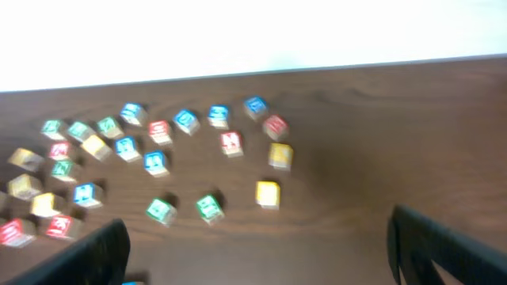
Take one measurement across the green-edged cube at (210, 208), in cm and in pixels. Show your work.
Real span: about 3.2 cm
Endpoints: (200, 214), (218, 204)
Span in the image = sqrt((218 - 200)^2 + (214 - 204)^2) = 21 px
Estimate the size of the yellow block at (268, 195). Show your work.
Real span: about 4.0 cm
Endpoints: (268, 181), (268, 207)
Span in the image = 207 - 181 = 26 px
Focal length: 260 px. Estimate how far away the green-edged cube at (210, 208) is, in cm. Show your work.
Distance = focal length * real span / span in the image = 260 * 3.2 / 21 = 39.6 cm
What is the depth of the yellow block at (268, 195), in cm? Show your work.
Distance = focal length * real span / span in the image = 260 * 4.0 / 26 = 40.0 cm
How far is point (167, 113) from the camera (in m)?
0.543
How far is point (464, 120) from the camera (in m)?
0.494
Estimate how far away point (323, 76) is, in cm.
57.0
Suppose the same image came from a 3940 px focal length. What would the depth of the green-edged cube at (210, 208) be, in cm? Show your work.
Distance = focal length * real span / span in the image = 3940 * 3.2 / 21 = 600.4 cm
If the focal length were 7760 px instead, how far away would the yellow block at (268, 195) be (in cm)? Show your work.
Distance = focal length * real span / span in the image = 7760 * 4.0 / 26 = 1193.8 cm
